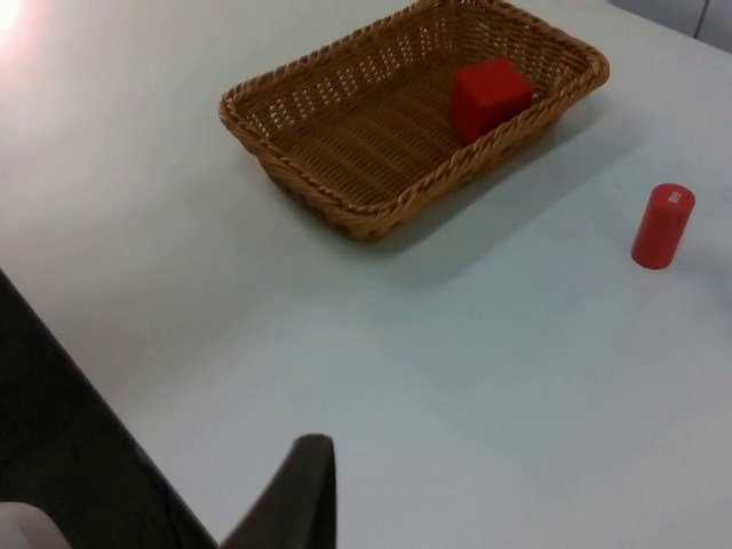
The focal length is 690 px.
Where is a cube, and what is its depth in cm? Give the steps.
Position in the image: (491, 100)
Edge pixels: (449, 117), (520, 72)
Apparent span = √((520 - 449)² + (117 - 72)²) = 84 px
Real span ≈ 6.9 cm
Distance = focal length · real span / apparent span = 690 · 6.9 / 84 = 56.7 cm
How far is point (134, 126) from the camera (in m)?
0.646
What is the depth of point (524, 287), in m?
0.510
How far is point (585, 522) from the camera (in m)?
0.394
